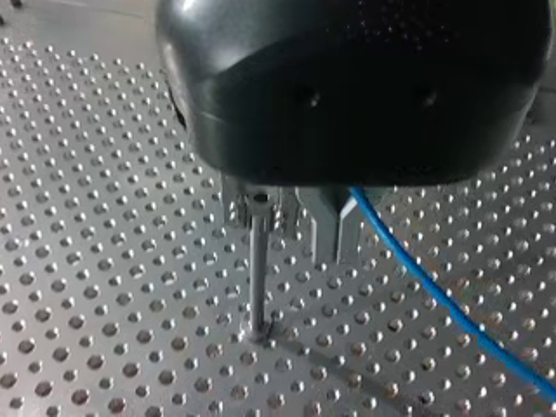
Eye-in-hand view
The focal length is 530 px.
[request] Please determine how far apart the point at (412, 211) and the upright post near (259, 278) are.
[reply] 15.3 cm
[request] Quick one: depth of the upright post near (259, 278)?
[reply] 25.8 cm
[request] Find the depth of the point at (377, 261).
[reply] 34.0 cm
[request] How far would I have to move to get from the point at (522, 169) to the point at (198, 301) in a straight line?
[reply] 26.0 cm
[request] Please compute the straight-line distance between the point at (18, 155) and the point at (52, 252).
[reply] 9.2 cm
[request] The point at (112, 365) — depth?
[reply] 29.0 cm
